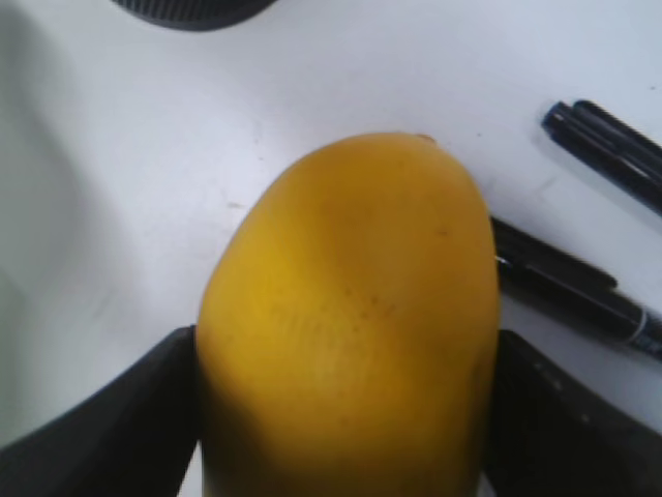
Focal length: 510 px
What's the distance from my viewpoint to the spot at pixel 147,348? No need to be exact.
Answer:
I'd estimate 15 cm.
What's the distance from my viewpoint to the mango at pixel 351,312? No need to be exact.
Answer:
I'd estimate 8 cm.
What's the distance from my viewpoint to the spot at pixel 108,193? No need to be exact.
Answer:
I'd estimate 15 cm.
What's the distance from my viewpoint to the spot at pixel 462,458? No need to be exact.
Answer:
I'd estimate 8 cm.
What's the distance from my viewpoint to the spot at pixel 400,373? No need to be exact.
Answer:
I'd estimate 8 cm.
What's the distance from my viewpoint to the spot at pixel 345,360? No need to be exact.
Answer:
I'd estimate 8 cm.
